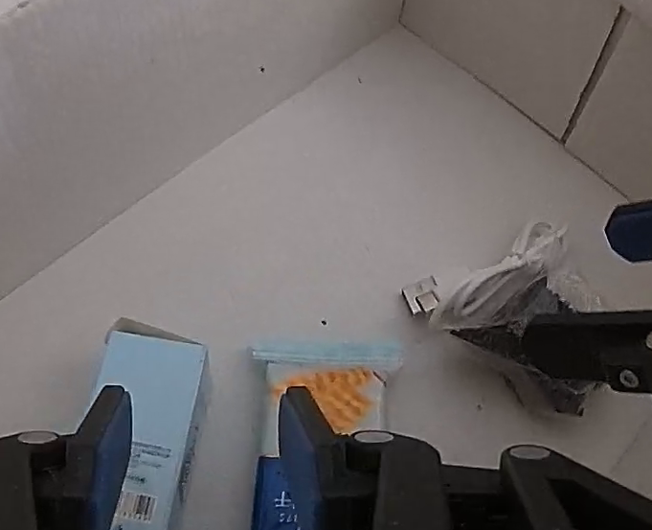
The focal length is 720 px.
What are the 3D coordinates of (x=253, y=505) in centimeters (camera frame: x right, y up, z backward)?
(-2.2, -7.7, -22.1)

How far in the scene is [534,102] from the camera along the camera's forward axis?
31.0 centimetres

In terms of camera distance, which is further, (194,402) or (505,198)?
(505,198)

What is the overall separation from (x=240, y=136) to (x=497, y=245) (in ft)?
0.377

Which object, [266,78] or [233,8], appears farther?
[266,78]

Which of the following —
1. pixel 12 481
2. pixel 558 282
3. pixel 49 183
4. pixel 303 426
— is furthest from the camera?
pixel 558 282

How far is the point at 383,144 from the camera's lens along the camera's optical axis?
0.303 meters

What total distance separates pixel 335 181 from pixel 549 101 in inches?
4.11

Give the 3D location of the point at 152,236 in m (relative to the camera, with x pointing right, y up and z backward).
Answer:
(-0.066, 0.011, -0.268)

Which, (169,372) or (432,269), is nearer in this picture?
(169,372)

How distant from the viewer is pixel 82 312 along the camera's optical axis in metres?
0.248

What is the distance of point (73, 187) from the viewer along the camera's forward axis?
0.780ft

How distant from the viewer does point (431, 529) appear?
8.0 cm

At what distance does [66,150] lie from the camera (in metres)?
0.223

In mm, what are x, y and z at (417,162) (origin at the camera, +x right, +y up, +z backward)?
(39, 43, -300)

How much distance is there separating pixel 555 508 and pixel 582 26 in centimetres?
23.0

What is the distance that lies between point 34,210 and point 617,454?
0.225m

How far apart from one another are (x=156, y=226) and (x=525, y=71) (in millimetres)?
173

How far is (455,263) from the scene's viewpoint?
10.92 inches

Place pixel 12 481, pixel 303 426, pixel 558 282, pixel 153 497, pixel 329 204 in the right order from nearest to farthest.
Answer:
1. pixel 12 481
2. pixel 303 426
3. pixel 153 497
4. pixel 558 282
5. pixel 329 204

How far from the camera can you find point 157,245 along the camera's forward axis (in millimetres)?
266

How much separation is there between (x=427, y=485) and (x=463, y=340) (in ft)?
0.485

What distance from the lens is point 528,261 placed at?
25.7 centimetres
